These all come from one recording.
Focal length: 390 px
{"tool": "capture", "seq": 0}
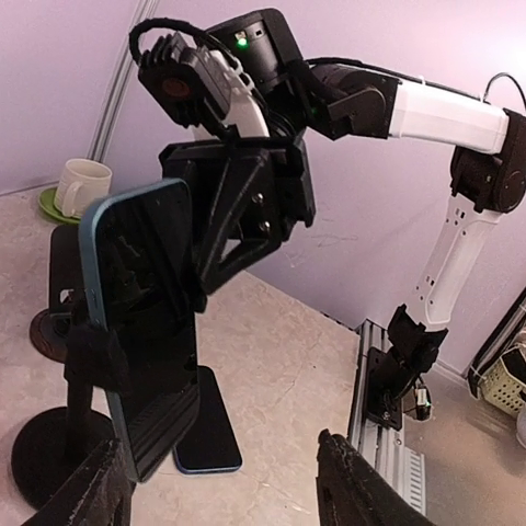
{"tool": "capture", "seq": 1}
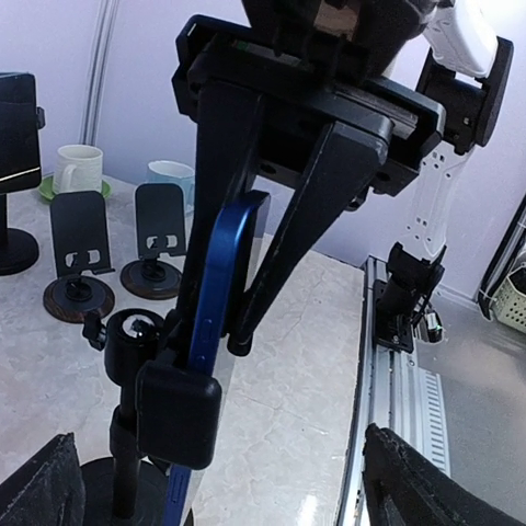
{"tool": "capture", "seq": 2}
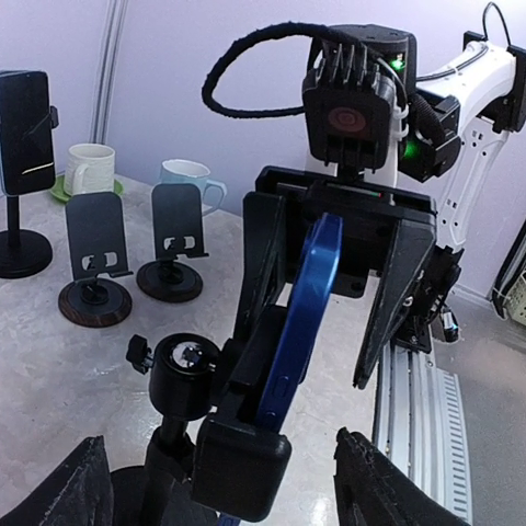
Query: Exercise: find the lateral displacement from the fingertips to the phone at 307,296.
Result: Right 1.9cm.
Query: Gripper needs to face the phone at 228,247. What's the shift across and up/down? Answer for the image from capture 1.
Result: Right 0.2cm, up 4.5cm.
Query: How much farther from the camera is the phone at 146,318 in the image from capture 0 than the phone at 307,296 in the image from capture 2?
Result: 7.6cm.
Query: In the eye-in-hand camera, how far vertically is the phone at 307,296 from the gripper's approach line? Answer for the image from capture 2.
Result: Up 4.2cm.
